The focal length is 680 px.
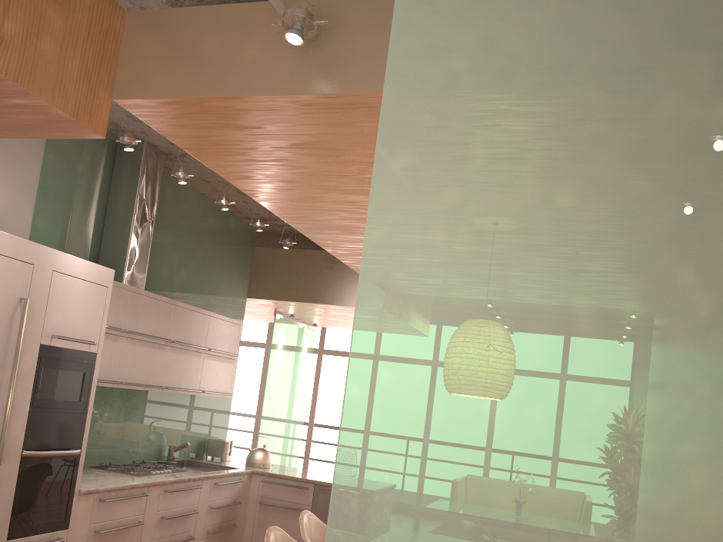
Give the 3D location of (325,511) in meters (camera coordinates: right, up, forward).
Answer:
(-0.32, -2.15, 5.89)

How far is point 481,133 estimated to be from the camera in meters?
1.32

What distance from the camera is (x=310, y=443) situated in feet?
37.5

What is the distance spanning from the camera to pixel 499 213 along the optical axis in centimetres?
128

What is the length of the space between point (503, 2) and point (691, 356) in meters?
0.76

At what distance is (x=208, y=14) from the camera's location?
2.94m

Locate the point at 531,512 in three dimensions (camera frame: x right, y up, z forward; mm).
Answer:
(296, -418, 1139)

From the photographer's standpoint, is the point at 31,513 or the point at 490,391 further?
the point at 31,513

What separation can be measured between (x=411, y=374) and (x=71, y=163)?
4.36 metres

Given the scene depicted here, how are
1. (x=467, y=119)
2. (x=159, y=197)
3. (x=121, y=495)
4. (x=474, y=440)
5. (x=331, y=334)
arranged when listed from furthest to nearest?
(x=331, y=334), (x=159, y=197), (x=121, y=495), (x=467, y=119), (x=474, y=440)

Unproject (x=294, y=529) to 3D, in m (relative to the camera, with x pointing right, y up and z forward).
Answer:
(-0.61, -2.34, 5.95)

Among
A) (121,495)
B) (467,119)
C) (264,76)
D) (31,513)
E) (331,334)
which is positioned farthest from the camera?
(331,334)

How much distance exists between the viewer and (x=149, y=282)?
5804mm

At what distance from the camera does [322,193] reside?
12.9 ft

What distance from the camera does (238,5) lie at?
114 inches

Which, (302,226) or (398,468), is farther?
(302,226)

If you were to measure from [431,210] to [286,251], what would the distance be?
615 centimetres

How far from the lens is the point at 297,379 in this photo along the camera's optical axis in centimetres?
888

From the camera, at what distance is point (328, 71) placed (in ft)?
8.86

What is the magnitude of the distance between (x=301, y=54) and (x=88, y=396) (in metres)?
2.56

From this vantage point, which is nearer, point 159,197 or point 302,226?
point 302,226

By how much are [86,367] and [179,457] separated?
249 cm

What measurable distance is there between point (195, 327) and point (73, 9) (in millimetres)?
3382
